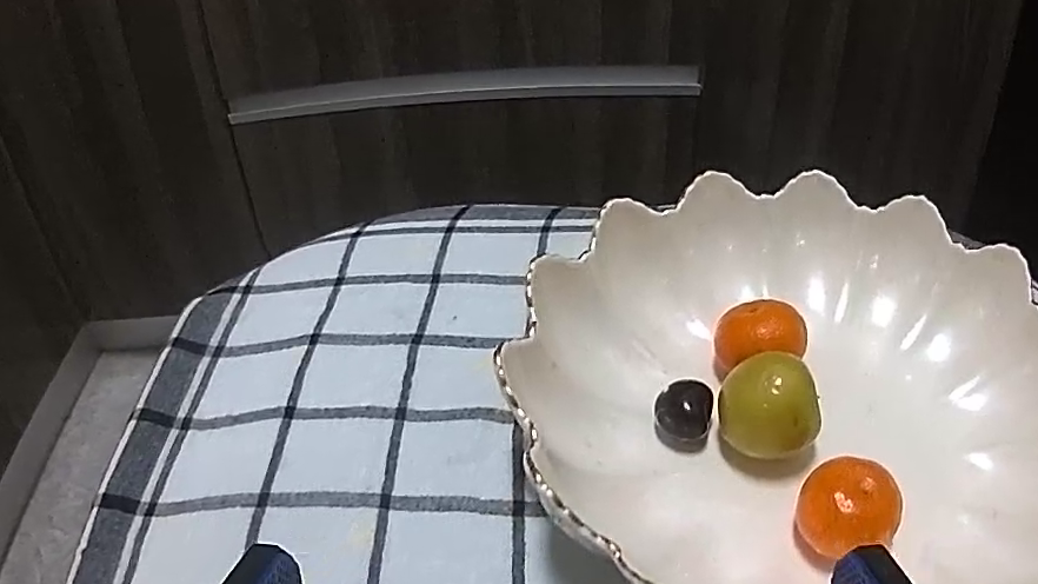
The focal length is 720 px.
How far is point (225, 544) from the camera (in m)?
0.296
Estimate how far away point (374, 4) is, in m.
0.733
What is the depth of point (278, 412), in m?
0.354
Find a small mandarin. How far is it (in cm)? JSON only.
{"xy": [753, 326], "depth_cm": 33.7}
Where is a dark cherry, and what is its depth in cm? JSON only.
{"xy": [681, 411], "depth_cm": 32.1}
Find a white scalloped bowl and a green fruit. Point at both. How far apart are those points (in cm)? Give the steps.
White scalloped bowl: at (943, 375), depth ≈ 34.8 cm
Green fruit: at (766, 411), depth ≈ 29.8 cm
Gap across the image ≈ 11.6 cm
Depth gap = 34.8 − 29.8 = 5.0 cm
Total distance = √(gap across the image² + depth gap²) = √(11.6² + 5.0²) = 12.6 cm
